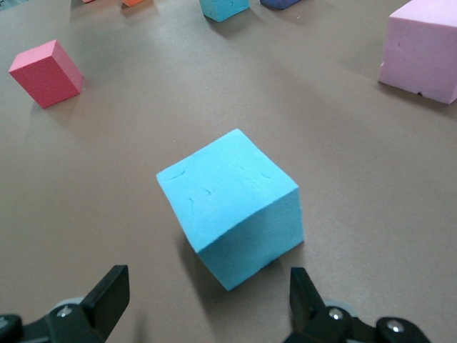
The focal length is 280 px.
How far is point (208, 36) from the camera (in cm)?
42.7
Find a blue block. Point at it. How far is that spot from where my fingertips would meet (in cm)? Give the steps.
Where the fingertips would meet: at (212, 273), depth ≈ 16.4 cm
Blue block: at (232, 204), depth ≈ 14.2 cm
Forward = object depth − fingertip depth = 14.2 − 16.4 = -2.2 cm
Right of the fingertips ≈ 1.2 cm
Down from the fingertips ≈ -4.4 cm
Total distance = √(forward² + right² + down²) = √((-2.2)² + 1.2² + (-4.4)²) = 5.1 cm
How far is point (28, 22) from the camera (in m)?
0.777
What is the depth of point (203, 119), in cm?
29.5
